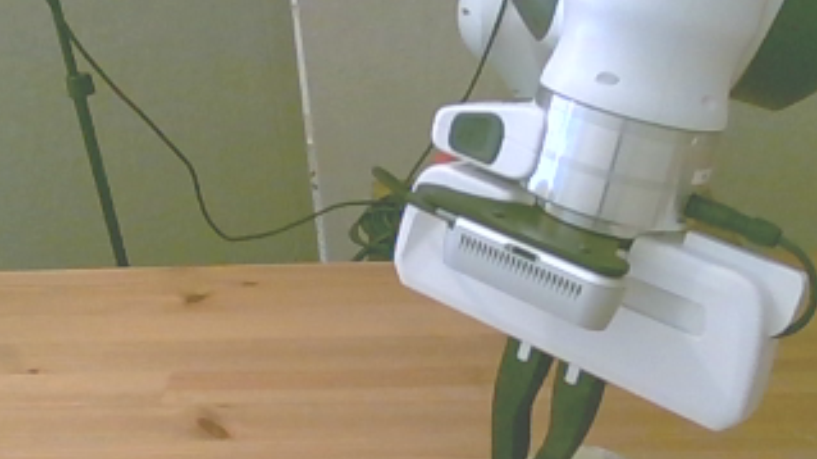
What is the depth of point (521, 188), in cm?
48.0
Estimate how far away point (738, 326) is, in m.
0.436
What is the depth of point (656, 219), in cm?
44.2
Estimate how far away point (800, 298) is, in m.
0.433
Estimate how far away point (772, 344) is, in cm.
44.6
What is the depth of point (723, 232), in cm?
44.6
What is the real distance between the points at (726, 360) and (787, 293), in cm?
3.9
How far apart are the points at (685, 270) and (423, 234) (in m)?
0.142
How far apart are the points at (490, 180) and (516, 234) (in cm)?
3.1
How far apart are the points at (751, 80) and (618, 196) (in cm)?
13.3
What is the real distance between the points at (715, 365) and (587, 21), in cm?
15.9
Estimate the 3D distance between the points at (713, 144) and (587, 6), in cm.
8.2
